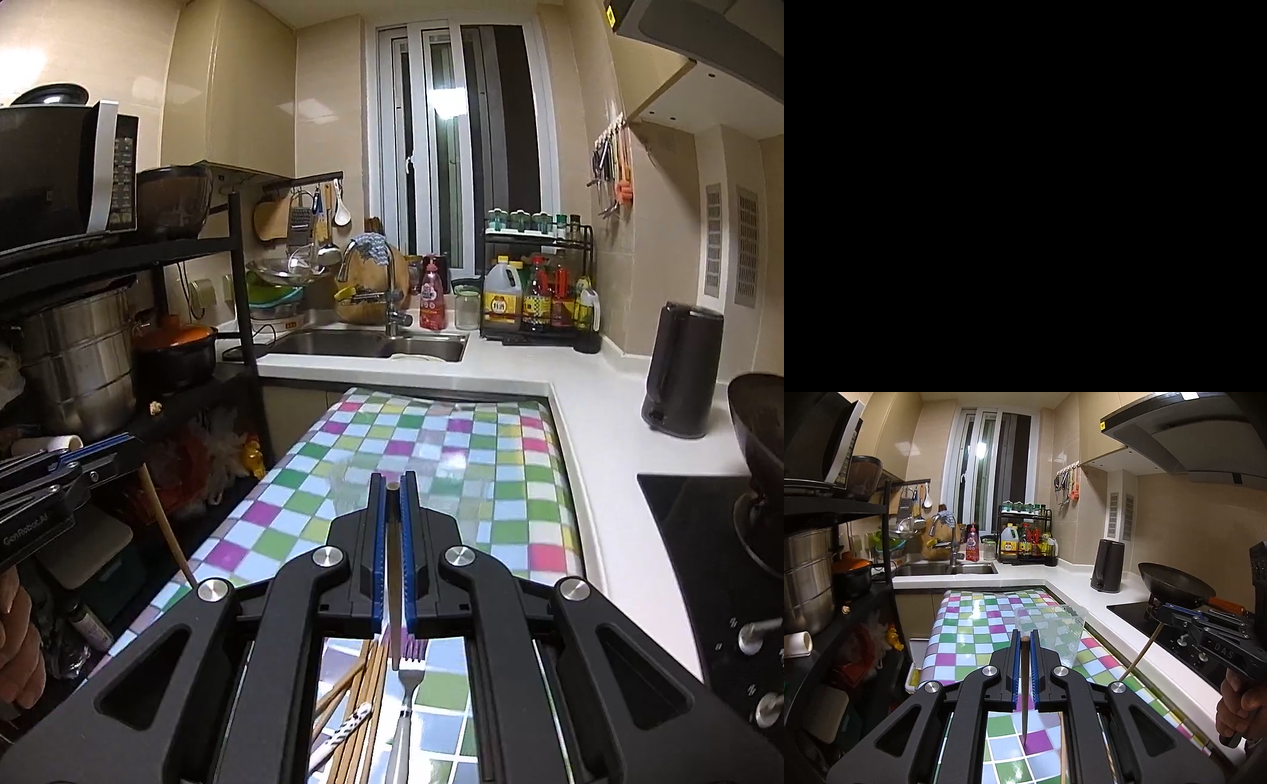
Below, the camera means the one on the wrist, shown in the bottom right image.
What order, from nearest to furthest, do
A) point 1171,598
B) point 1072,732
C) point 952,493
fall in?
point 1072,732 → point 1171,598 → point 952,493

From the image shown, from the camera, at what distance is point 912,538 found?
1157mm

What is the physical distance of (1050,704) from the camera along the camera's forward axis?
0.065 metres

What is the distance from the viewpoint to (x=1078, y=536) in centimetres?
107.9

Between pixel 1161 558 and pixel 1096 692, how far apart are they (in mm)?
1077

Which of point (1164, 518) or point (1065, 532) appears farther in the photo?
point (1065, 532)

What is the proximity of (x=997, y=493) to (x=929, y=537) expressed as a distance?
0.679 meters

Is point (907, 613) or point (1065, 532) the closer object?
point (907, 613)

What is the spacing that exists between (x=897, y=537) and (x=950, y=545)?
391mm

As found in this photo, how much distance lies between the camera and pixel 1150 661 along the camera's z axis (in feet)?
1.146

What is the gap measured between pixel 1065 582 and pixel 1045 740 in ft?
2.532

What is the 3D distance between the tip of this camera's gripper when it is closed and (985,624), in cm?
48.6

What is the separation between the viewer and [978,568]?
1.286 m

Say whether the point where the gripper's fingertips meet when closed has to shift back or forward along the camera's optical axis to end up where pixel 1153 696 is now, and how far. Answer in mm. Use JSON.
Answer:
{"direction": "forward", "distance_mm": 163}

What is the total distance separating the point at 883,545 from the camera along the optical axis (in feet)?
2.165

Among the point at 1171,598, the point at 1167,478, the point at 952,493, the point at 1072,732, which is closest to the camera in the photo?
the point at 1072,732

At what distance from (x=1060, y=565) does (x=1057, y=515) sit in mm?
378

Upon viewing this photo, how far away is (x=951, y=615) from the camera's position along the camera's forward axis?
2.051 ft

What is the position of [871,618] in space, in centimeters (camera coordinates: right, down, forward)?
(-81.4, 16.0, 71.7)

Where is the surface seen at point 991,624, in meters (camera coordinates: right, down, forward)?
(-0.112, 0.119, 0.593)

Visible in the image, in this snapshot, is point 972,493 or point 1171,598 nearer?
point 1171,598

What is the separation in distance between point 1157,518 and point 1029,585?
2.782 feet

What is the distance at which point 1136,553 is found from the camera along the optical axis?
1.032 metres

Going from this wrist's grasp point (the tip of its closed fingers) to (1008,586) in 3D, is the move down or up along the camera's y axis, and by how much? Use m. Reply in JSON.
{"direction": "up", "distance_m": 0.042}

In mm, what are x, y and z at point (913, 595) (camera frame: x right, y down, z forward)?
(-569, 35, 819)

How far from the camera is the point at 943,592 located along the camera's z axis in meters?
0.860

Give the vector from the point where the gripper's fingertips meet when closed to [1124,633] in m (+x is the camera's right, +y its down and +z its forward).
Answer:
(0.288, 0.098, 0.346)
